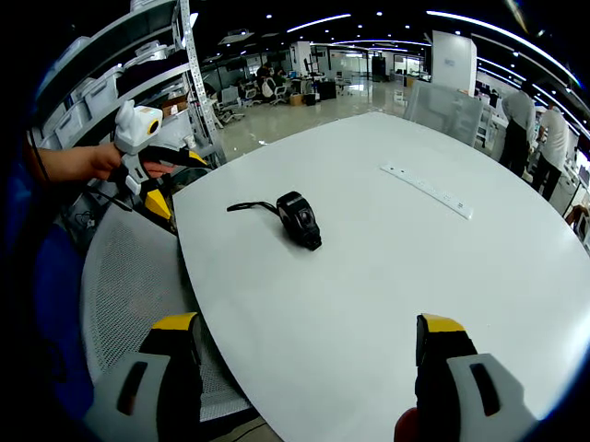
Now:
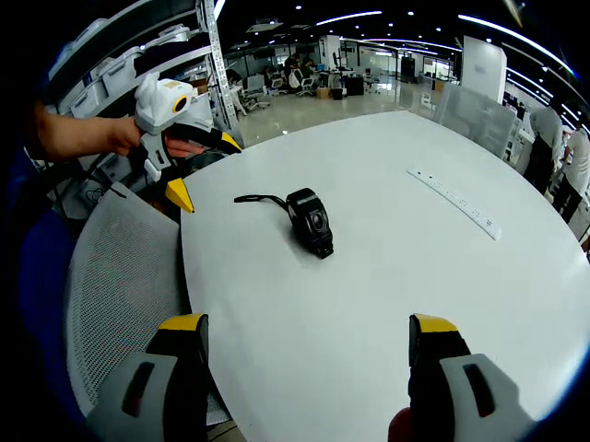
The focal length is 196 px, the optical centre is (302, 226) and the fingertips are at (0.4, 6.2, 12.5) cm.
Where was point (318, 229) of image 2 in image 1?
[307, 225]
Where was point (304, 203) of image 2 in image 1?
[293, 204]
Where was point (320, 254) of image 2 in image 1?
[311, 246]
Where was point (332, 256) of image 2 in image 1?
[321, 247]
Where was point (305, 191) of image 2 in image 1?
[292, 194]
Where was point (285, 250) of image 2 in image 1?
[279, 248]
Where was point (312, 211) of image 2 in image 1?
[301, 209]
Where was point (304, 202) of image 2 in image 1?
[293, 203]
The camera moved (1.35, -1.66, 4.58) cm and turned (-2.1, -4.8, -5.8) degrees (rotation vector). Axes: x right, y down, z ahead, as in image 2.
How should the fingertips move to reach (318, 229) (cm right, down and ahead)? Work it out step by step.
In image 1: (307, 225)
Lens distortion: small
With the camera's turn undone = (307, 225) rotated by (2.1, 4.8, 5.8) degrees = (324, 219)
Parallax in y = 219 − 229 = -10 px
Pixels from centre = 219 − 226 = -7 px
Depth = (focal length × move down − pixels from centre × move ahead) ÷ parallax = (196 × (-1.66) − (-7) × 4.58) ÷ (-10) = (-325.36 − (-32.06)) ÷ (-10) = -293.3 ÷ (-10) = 29.3 cm
Right of the camera = (x − centre x) × depth ÷ focal length = (318 − 302) × 29.3 ÷ 196 = 2.4 cm
Down from the camera = (y − centre y) × depth ÷ focal length = (229 − 226) × 29.3 ÷ 196 = 0.4 cm
Offset = (right, down, depth) − fingertips = (2.4, 0.4, 29.3) − (0.4, 6.2, 12.5) = (2.0, -5.8, 16.8) cm
If I closed now, would that point be between the fingertips? no
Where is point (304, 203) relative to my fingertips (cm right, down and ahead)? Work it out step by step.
In image 1: (293, 204)
Lens distortion: small
With the camera's turn undone = (293, 204) rotated by (2.1, 4.8, 5.8) degrees = (312, 197)
Parallax in x = 312 − 304 = 8 px, too small to triangulate
Estimated depth ≈ 28.7 cm
Right of the camera = (x − centre x) × depth ÷ focal length = (304 − 302) × 28.7 ÷ 196 = 0.3 cm
Down from the camera = (y − centre y) × depth ÷ focal length = (203 − 226) × 28.7 ÷ 196 = -3.4 cm
Offset = (right, down, depth) − fingertips = (0.3, -3.4, 28.7) − (0.4, 6.2, 12.5) = (-0.1, -9.6, 16.2) cm
If I closed now, would that point be between the fingertips? no
